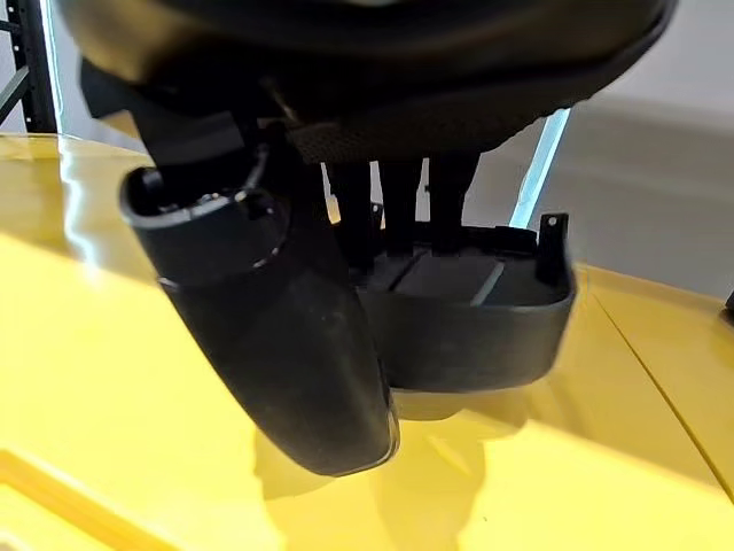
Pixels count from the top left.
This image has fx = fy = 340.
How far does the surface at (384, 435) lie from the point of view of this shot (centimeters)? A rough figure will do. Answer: 8
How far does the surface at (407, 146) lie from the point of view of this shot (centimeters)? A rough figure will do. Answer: 7
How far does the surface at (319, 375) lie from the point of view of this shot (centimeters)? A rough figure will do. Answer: 7
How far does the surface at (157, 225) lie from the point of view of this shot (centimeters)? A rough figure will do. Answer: 5
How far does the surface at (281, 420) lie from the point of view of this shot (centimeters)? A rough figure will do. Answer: 7
